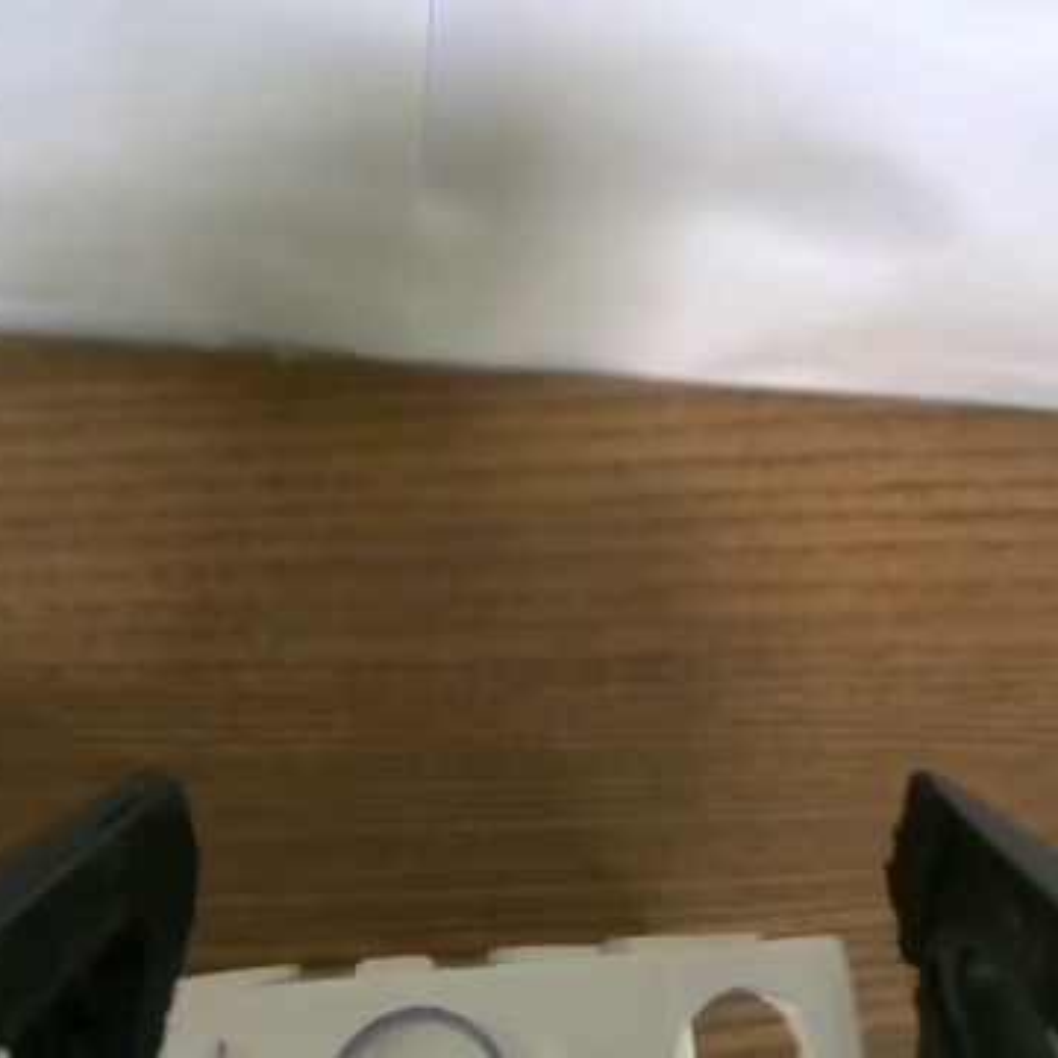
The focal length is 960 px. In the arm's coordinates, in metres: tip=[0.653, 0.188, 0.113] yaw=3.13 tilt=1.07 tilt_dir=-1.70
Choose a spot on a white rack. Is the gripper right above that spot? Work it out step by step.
White rack: at (518, 994)
Going straight down, the gripper lands at: (476, 917)
Error right in the image ~ 0.000 m
Error up in the image ~ -0.015 m
Image right, in the arm's axes = (cos(yaw), sin(yaw)) = (cos(3.13), sin(3.13)) = (-1.000, 0.012)
Image up, in the arm's axes = (-sin(yaw), cos(yaw)) = (-0.012, -1.000)
Move = error right * image right + error up * image up = 0.000 * (-1.000, 0.012) + (-0.015) * (-0.012, -1.000) = (0.000, 0.015) m
Goal = tip + move = (0.653, 0.188) + (0.000, 0.015) = (0.653, 0.203) m
Distance to move = sqrt(0.000**2 + 0.015**2) = 0.015 m
Lined up (within 0.02 m)? 0.015 < 0.02, so yes
